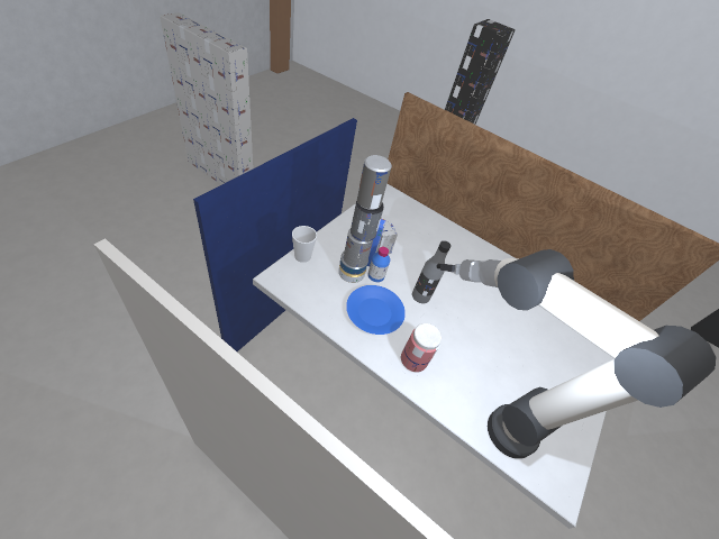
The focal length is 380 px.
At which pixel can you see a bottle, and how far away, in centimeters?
[379,265], 114.9 centimeters

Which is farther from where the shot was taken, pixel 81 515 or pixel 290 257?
pixel 81 515

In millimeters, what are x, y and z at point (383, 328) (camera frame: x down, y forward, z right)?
(167, 1087, 68)

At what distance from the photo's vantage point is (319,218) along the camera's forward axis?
1.701m

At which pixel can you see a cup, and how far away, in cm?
[303, 248], 115.2 cm

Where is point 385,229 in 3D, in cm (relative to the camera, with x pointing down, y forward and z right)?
(-12.8, 123.4, 8.5)

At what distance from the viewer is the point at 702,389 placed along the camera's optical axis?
6.803ft

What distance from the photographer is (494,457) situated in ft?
2.996

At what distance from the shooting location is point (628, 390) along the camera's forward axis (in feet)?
1.987

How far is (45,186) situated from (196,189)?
81.9cm

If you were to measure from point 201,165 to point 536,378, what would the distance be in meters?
2.327

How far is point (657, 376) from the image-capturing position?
0.561 m

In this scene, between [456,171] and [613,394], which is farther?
[456,171]

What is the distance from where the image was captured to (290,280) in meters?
1.157

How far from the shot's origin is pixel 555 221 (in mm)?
1229

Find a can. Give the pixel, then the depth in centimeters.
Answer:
(373, 182), 91.3 centimeters

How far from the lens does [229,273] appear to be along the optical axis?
1.369 metres

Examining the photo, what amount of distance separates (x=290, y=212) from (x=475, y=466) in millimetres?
1299

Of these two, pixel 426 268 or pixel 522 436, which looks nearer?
pixel 522 436

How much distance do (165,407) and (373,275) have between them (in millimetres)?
1063
